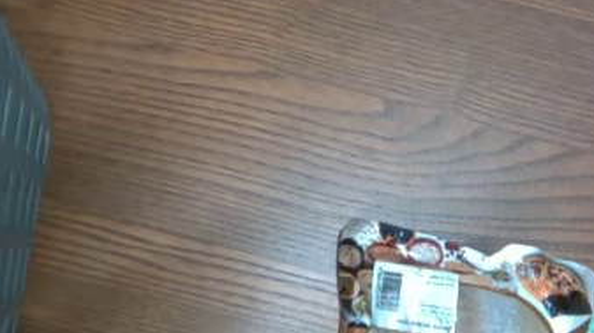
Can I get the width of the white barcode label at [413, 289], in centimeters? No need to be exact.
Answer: 5 centimeters
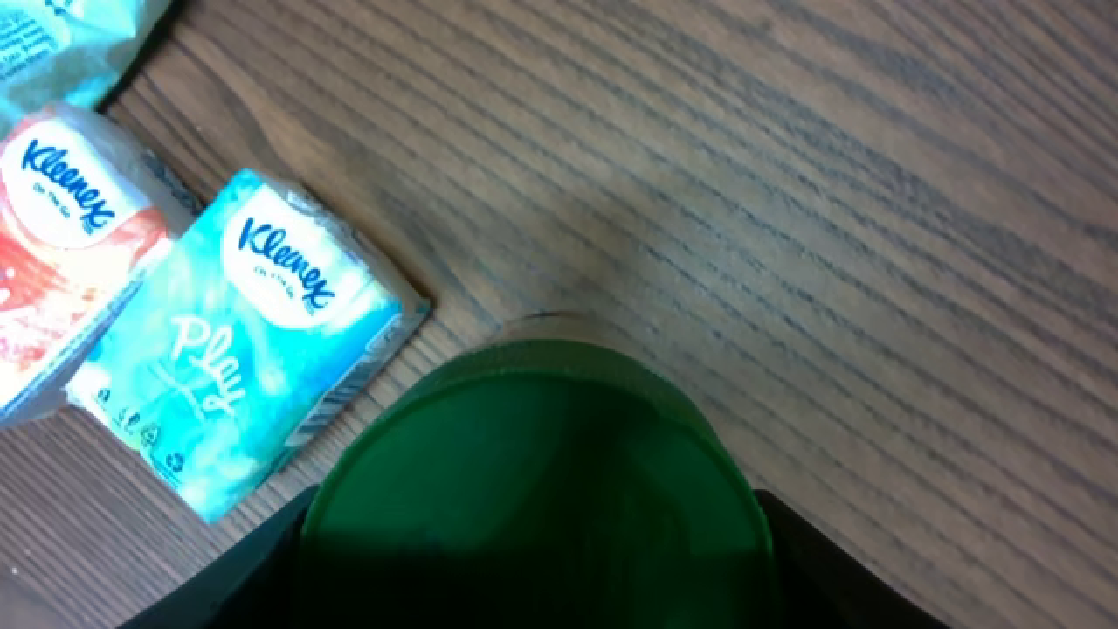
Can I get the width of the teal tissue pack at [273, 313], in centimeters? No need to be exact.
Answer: 7 centimeters
